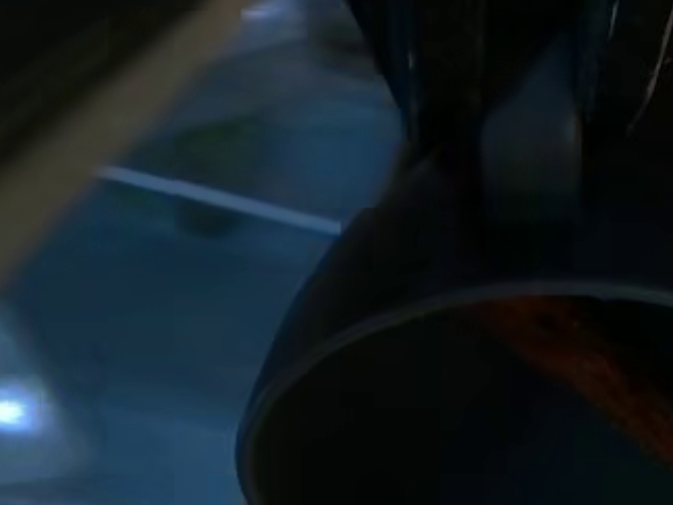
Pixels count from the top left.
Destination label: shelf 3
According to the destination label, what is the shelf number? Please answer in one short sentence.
The shelf number on the destination label is 3.

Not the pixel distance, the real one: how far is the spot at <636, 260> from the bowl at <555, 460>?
8.4 centimeters

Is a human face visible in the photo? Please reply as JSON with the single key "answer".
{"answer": "no"}

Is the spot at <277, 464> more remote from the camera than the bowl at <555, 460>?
No

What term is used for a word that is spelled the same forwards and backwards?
A palindrome

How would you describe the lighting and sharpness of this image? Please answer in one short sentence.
The image is very dark and rather blurry, with a bluish cast and a small bright glare at the lower left.

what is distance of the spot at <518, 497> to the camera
14.9 centimeters

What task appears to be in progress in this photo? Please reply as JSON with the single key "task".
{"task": "possibly handling a dark, round-rimmed container, although the exact task is unclear"}

